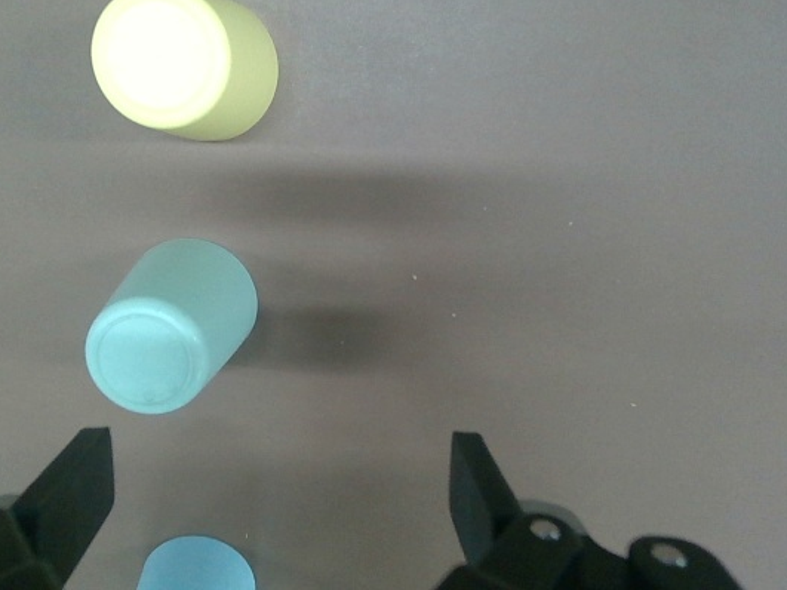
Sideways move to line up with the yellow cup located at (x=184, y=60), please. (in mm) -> 44mm left
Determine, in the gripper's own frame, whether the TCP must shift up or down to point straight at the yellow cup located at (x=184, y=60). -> Up
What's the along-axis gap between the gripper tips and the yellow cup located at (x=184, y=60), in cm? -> About 7.6cm
